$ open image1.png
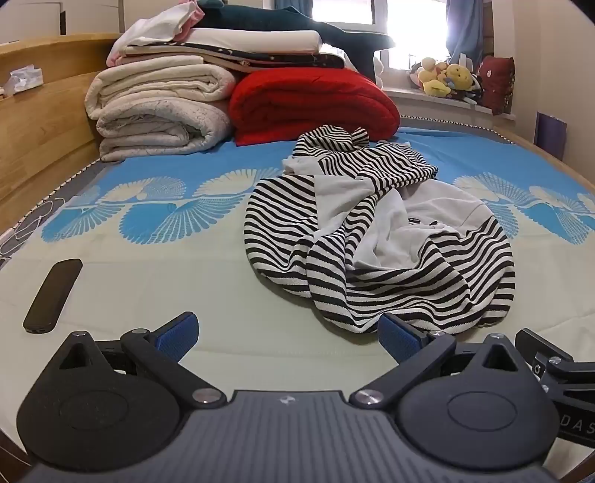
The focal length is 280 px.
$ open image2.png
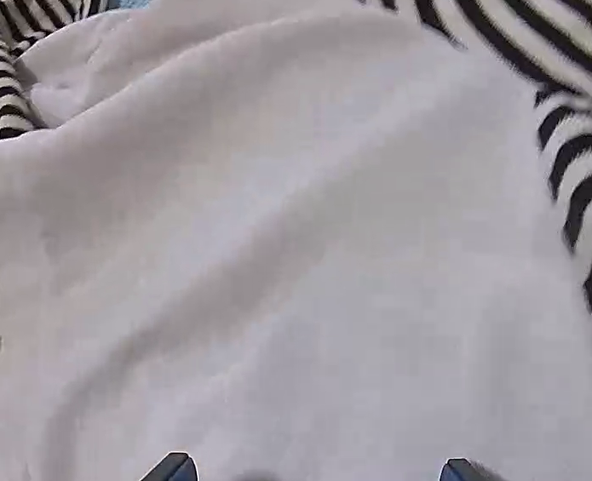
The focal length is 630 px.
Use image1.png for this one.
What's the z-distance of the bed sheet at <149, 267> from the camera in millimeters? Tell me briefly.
Depth: 400 mm.
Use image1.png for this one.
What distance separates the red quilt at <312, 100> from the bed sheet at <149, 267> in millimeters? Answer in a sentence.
My estimate is 703 mm.
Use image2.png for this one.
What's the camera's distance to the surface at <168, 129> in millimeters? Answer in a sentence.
The camera is 256 mm from the surface at <168, 129>.
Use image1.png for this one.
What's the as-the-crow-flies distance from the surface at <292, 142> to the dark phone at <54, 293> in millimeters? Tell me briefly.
Straight line: 794 mm.
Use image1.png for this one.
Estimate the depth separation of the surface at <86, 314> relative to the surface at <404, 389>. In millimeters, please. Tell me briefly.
Close to 254 mm.
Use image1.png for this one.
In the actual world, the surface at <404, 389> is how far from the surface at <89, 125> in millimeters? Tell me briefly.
Around 1258 mm.
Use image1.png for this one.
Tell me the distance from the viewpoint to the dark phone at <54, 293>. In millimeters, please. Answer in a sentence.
The depth is 337 mm.
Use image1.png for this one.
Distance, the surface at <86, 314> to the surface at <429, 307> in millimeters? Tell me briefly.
About 451 mm apart.
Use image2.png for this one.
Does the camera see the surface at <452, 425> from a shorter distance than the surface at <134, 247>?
yes
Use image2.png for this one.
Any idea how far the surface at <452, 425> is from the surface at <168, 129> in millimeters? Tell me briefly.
Just about 163 mm.
